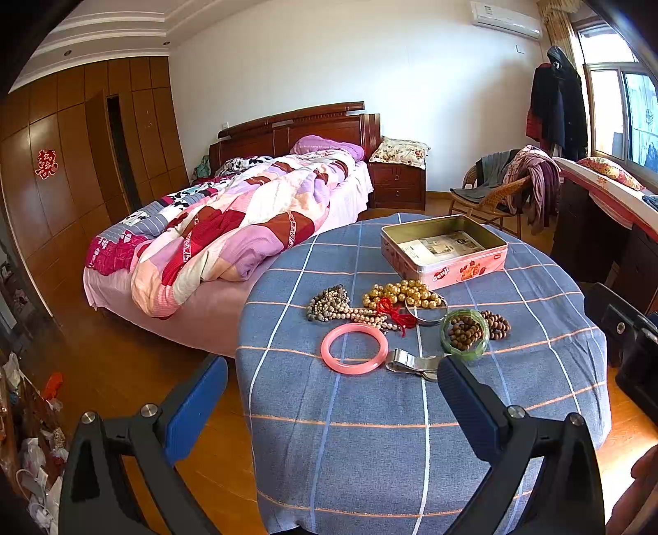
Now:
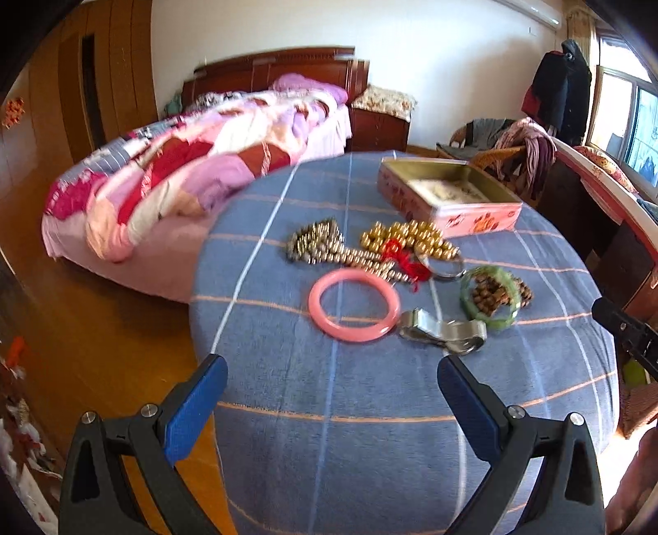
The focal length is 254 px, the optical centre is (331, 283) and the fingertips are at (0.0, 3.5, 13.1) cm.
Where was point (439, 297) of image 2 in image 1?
[423, 338]
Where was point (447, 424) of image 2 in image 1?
[416, 430]
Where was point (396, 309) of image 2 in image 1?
[385, 350]
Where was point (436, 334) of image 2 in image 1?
[413, 367]
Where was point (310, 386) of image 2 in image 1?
[318, 403]
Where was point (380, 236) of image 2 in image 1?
[378, 295]
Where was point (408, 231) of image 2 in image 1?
[399, 289]
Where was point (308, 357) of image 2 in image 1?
[318, 385]
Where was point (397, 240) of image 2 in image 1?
[389, 299]
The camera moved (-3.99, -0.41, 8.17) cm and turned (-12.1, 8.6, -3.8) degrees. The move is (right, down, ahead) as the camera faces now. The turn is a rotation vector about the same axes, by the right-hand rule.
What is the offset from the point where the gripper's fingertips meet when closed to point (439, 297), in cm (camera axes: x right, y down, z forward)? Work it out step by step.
Same point in image 1: (423, 338)
Lens distortion: small
Without the rotation = (423, 338) rotated by (12.1, -8.6, 3.8) degrees = (378, 287)
Shift in x = 378 − 439 = -61 px
Pixels from centre = 378 − 331 = 47 px
Depth = (focal length × move right − pixels from centre × move ahead) ÷ shift = (254 × (-3.99) − 47 × 8.17) ÷ (-61) = (-1013.46 − 383.99) ÷ (-61) = -1397.45 ÷ (-61) = 22.9 cm
Right of the camera ≈ 10.4 cm
Down from the camera ≈ 1.3 cm
Offset = (right, down, depth) − fingertips = (10.4, 1.3, 22.9) − (0.0, 3.5, 13.1) = (10.4, -2.2, 9.8) cm
Between the fingers? no
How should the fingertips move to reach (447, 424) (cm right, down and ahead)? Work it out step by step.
Same point in image 1: (416, 430)
Lens distortion: too large to triangulate
Depth by eye ≈ 13.7 cm
Right of the camera ≈ 7.7 cm
Down from the camera ≈ 9.3 cm
Offset = (right, down, depth) − fingertips = (7.7, 9.3, 13.7) − (0.0, 3.5, 13.1) = (7.7, 5.8, 0.6) cm
Between the fingers? no
